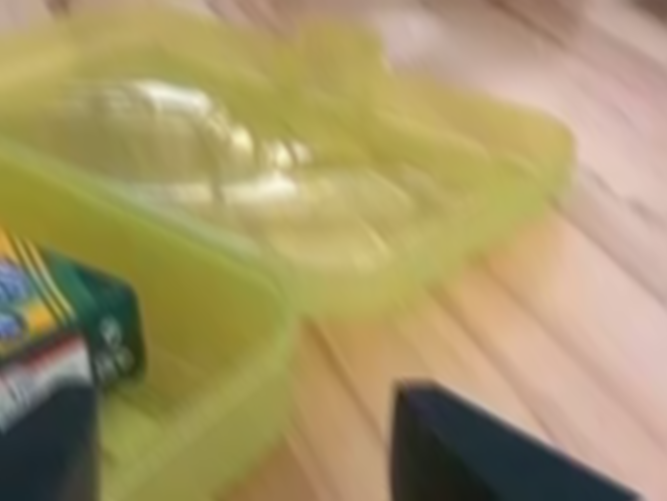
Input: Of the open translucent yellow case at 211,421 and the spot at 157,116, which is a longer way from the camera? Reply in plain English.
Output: The spot at 157,116 sits farther back.
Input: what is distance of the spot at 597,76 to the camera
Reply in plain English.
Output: It's 44.0 cm away.
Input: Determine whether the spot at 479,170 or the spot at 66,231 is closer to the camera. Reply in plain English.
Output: I'd say the spot at 66,231.
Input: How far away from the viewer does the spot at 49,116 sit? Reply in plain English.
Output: Somewhere near 41.3 cm.
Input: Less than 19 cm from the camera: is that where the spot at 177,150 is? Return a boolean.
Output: false
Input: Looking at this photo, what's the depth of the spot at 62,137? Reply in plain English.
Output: Approximately 40.3 cm.
